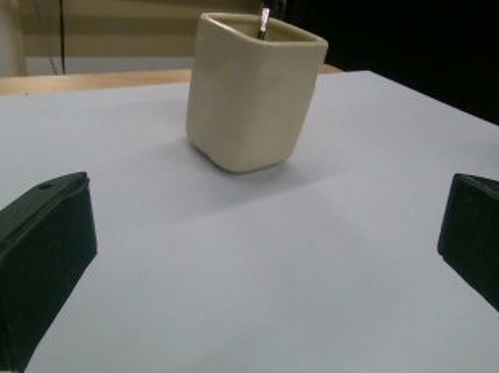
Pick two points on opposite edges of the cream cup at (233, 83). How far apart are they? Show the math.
Actual size ≈ 9.8 cm
Edge pixels: (191, 70), (308, 106)
Size in the image = √((308 − 191)² + (106 − 70)²) = 122 px
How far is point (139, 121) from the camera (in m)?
0.341
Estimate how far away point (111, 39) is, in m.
1.545
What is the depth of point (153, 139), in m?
0.317
